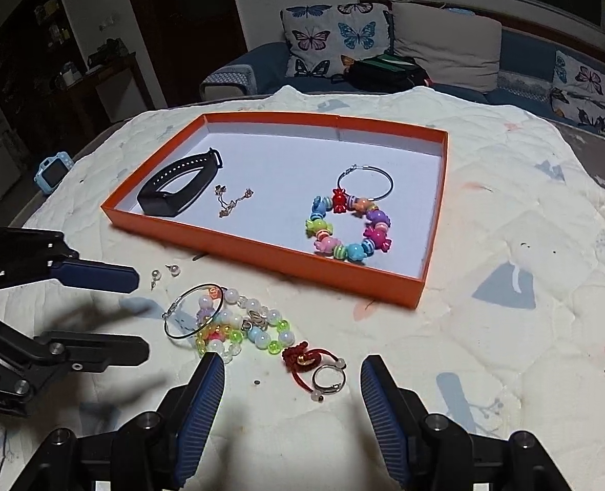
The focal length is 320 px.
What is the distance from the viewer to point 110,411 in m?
0.154

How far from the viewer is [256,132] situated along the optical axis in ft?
1.206

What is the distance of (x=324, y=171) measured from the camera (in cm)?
29.4

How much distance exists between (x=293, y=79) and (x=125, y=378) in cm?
173.4

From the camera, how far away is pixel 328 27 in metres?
1.433

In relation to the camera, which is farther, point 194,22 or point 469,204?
point 194,22

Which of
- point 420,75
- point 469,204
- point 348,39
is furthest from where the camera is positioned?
point 348,39

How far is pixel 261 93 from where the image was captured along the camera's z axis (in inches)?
56.18

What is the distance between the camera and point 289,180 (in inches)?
11.46

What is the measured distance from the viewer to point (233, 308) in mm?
202

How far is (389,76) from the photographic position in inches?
49.34

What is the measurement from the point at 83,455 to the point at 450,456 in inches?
3.72

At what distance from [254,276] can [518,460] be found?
19.4 centimetres

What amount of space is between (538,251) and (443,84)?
1.585m

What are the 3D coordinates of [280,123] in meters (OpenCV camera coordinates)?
(-0.025, -0.143, 0.348)

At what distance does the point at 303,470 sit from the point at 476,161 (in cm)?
30.5

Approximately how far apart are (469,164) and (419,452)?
28.5 centimetres

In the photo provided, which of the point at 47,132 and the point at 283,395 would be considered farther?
the point at 47,132

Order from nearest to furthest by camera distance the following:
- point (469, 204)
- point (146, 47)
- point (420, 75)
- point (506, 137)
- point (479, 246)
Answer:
point (479, 246) → point (469, 204) → point (506, 137) → point (420, 75) → point (146, 47)

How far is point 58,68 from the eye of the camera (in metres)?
2.002

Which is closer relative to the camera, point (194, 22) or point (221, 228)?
point (221, 228)

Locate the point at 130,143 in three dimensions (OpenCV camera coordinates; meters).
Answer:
(-0.288, -0.181, 0.460)

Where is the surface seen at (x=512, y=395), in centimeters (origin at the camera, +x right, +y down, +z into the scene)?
(11.6, 7.7, 12.9)
